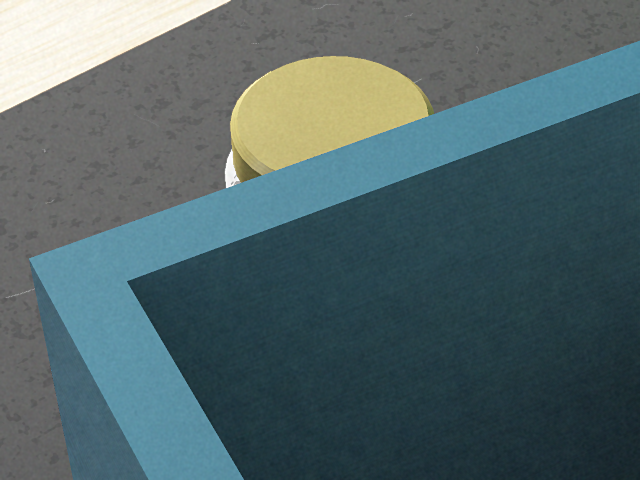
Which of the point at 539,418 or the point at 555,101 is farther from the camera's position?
the point at 539,418

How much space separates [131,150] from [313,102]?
199 mm

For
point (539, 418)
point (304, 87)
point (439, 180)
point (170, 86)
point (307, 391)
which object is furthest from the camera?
point (170, 86)

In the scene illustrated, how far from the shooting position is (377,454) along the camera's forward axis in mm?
381

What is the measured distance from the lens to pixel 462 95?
0.678 meters

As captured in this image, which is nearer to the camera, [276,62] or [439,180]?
[439,180]

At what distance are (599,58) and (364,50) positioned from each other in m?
0.354

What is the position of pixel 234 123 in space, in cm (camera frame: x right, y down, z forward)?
(-2.3, -3.2, 46.9)

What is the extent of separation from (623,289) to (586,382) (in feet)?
0.096

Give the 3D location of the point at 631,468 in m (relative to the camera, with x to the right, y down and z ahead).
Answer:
(0.080, 0.058, 0.440)

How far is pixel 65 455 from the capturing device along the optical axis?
1.826 ft

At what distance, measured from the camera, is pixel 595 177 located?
0.352 meters

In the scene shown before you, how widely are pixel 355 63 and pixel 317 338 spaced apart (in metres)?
0.157

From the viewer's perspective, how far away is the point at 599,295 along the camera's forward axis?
0.381 meters

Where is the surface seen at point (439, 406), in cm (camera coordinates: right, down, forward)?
(2.6, 3.7, 38.0)

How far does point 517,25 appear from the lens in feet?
2.324

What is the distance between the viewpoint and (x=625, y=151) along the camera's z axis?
0.351 metres

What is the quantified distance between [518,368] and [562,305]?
19 mm

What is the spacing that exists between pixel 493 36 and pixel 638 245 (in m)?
0.339

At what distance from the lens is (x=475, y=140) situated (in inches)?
13.07

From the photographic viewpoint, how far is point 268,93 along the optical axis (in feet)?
1.563

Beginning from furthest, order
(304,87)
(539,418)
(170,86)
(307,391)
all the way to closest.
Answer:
1. (170,86)
2. (304,87)
3. (539,418)
4. (307,391)
